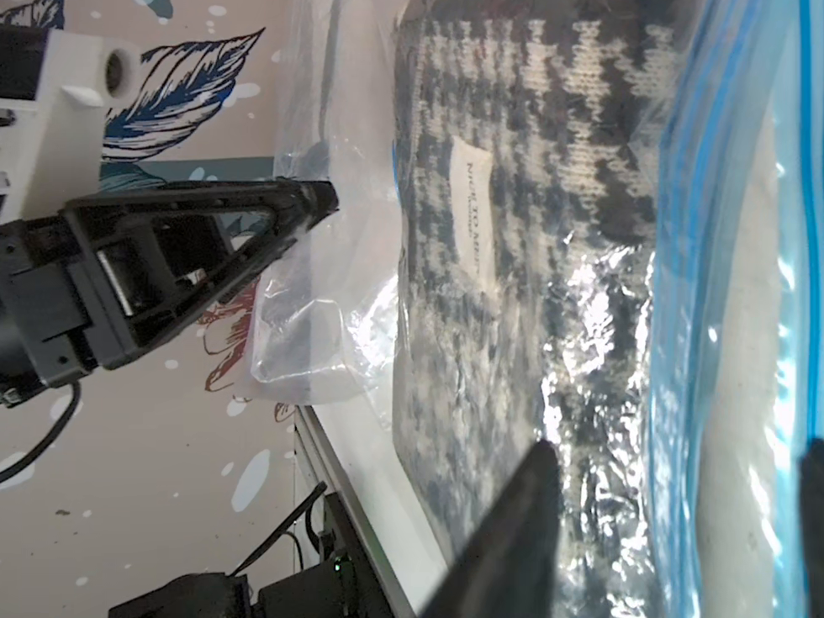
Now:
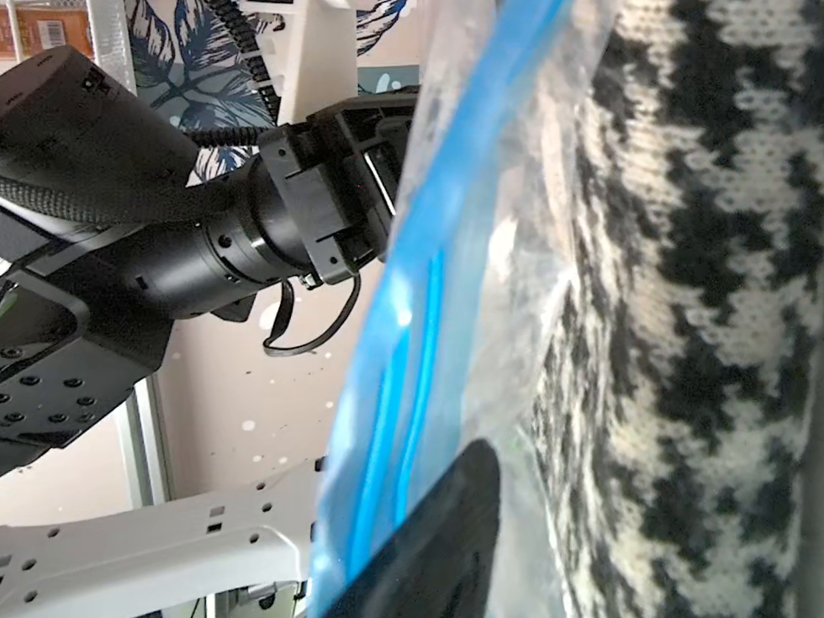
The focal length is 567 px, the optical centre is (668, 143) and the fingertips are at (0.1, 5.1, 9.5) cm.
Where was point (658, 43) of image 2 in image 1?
[592, 95]
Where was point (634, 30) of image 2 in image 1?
[576, 88]
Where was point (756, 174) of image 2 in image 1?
[650, 173]
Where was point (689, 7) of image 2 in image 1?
[613, 75]
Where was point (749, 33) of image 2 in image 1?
[646, 90]
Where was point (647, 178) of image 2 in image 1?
[580, 181]
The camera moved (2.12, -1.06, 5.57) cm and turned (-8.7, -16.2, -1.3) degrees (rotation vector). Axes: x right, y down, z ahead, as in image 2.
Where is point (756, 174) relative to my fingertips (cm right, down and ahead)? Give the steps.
In image 1: (650, 173)
Lens distortion: small, but non-square pixels can throw off triangulation
Depth by eye ~ 8.4 cm
Right of the camera = (x - centre x) * depth / focal length = (756 - 668) * 8.4 / 567 = 1.3 cm
Down from the camera = (y - centre y) * depth / focal length = (174 - 143) * 8.4 / 567 = 0.5 cm
From the fingertips = (right, down, depth) - fingertips = (1.3, 0.5, 8.4) - (0.1, 5.1, 9.5) = (1.2, -4.6, -1.1) cm
Between the fingers? no
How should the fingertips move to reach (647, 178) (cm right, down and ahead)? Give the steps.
In image 1: (580, 181)
Lens distortion: small
Without the rotation = (580, 181) rotated by (8.7, 16.2, 1.3) degrees = (742, 94)
Parallax in x = 742 - 647 = 95 px
Pixels from centre = 742 - 668 = 74 px
Depth = (focal length * move right - pixels from centre * move ahead) / parallax = (567 * 2.12 - 74 * 5.57) / 95 = (1202.04 - 412.18) / 95 = 789.86 / 95 = 8.3 cm
Right of the camera = (x - centre x) * depth / focal length = (647 - 668) * 8.3 / 567 = -0.3 cm
Down from the camera = (y - centre y) * depth / focal length = (178 - 143) * 8.3 / 567 = 0.5 cm
From the fingertips = (right, down, depth) - fingertips = (-0.3, 0.5, 8.3) - (0.1, 5.1, 9.5) = (-0.4, -4.6, -1.2) cm
Between the fingers? no
